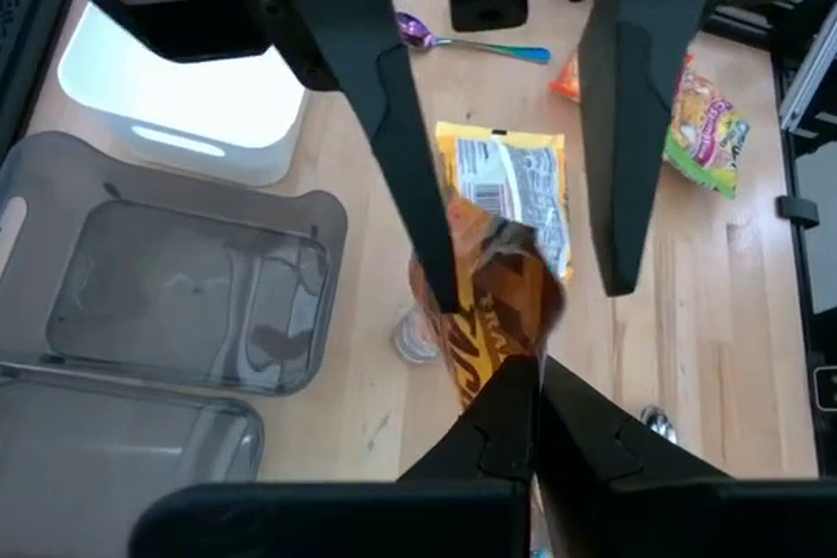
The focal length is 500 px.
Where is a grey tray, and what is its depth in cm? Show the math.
Position in the image: (160, 281)
Edges: (134, 377), (171, 175)
Span in the image = √((171 − 134)² + (377 − 175)²) = 205 px
True span ≈ 14.4 cm
Depth = focal length × true span / span in the image = 500 × 14.4 / 205 = 35.1 cm
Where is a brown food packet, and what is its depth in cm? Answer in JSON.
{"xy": [512, 299], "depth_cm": 11.1}
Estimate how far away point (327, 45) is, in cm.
9.4
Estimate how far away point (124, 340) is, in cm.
35.2
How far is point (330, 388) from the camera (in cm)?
38.6
